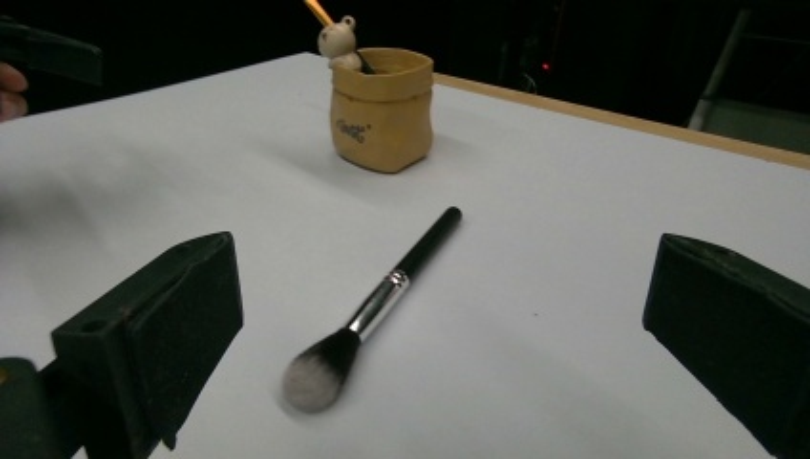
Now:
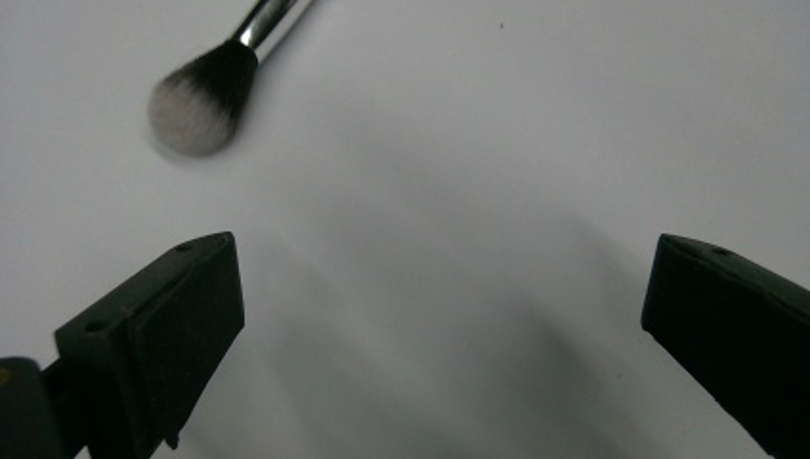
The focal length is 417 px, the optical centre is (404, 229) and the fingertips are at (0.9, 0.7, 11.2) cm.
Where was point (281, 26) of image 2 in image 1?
[378, 317]
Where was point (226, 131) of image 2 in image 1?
[335, 393]
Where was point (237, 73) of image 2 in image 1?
[347, 351]
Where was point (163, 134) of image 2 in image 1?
[291, 396]
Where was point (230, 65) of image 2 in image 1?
[343, 346]
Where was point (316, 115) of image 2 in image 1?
[400, 383]
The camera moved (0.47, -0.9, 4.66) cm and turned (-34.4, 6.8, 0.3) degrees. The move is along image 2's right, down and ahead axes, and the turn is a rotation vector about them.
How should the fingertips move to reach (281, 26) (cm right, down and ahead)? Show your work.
Same point in image 1: (378, 317)
Lens distortion: small
With the camera's turn undone = (378, 317) rotated by (34.4, -6.8, -0.3) degrees = (323, 56)
Disparity in x = 323 − 281 = 42 px
Pixels from centre = 323 − 404 = -81 px
Depth = (focal length × move right − pixels from centre × move ahead) ÷ disparity = (417 × 0.47 − (-81) × 4.66) ÷ 42 = (195.99 − (-377.46)) ÷ 42 = 573.45 ÷ 42 = 13.7 cm
Right of the camera = (x − centre x) × depth ÷ focal length = (281 − 404) × 13.7 ÷ 417 = -4.0 cm
Down from the camera = (y − centre y) × depth ÷ focal length = (26 − 229) × 13.7 ÷ 417 = -6.7 cm
From the fingertips = (right, down, depth) − fingertips = (-4.0, -6.7, 13.7) − (0.9, 0.7, 11.2) = (-4.9, -7.4, 2.5) cm
Would closing now pinch that exact spot? no
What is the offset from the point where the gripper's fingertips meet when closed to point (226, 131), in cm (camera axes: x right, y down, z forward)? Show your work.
Same point in image 1: (335, 393)
Lens distortion: small
With the camera's turn undone = (335, 393) rotated by (34.4, -6.8, -0.3) degrees = (286, 134)
Disparity in x = 286 − 226 = 60 px
Pixels from centre = 286 − 404 = -118 px
Depth = (focal length × move right − pixels from centre × move ahead) ÷ disparity = (417 × 0.47 − (-118) × 4.66) ÷ 60 = (195.99 − (-549.88)) ÷ 60 = 745.87 ÷ 60 = 12.4 cm
Right of the camera = (x − centre x) × depth ÷ focal length = (226 − 404) × 12.4 ÷ 417 = -5.3 cm
Down from the camera = (y − centre y) × depth ÷ focal length = (131 − 229) × 12.4 ÷ 417 = -2.9 cm
From the fingertips = (right, down, depth) − fingertips = (-5.3, -2.9, 12.4) − (0.9, 0.7, 11.2) = (-6.2, -3.6, 1.2) cm
Would closing now pinch that exact spot? no
